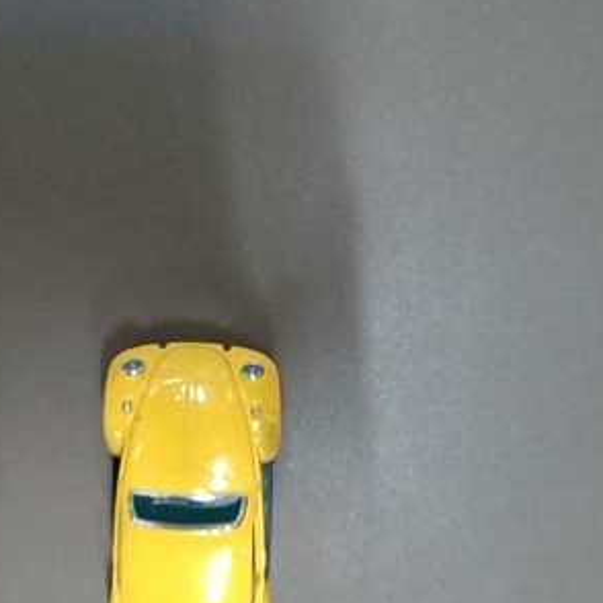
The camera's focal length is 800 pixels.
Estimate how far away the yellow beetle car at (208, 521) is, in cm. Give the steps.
Actual span ≈ 3.9 cm
Opposite edges: (113, 521), (269, 521)
Apparent span = 269 − 113 = 156 px
Depth = focal length × actual span ÷ apparent span = 800 × 3.9 ÷ 156 = 20.0 cm
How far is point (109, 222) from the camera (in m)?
0.208
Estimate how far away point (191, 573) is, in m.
0.196
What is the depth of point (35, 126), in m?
0.202
